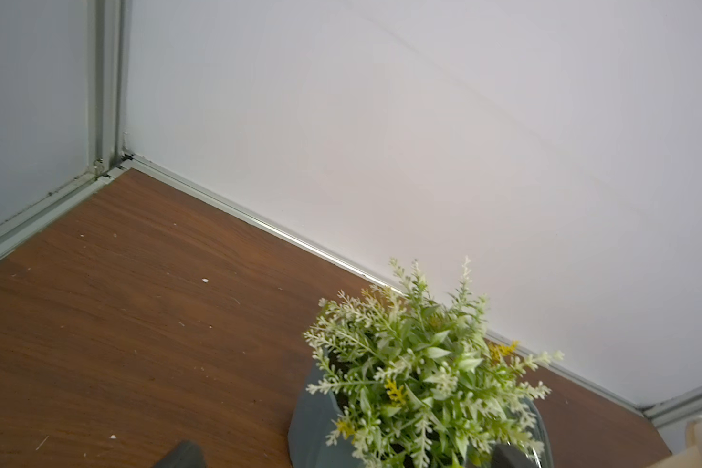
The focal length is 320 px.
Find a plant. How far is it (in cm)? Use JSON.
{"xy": [430, 392], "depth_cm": 19.8}
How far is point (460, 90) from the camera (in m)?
0.403
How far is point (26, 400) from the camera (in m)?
0.241
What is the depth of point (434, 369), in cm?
19.5
